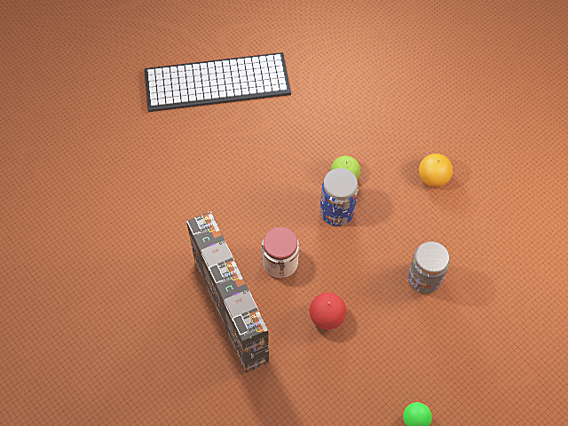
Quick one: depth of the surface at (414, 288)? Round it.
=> 1.8m.
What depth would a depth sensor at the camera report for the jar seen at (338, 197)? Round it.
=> 1.8m.
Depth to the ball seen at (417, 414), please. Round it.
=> 1.7m.
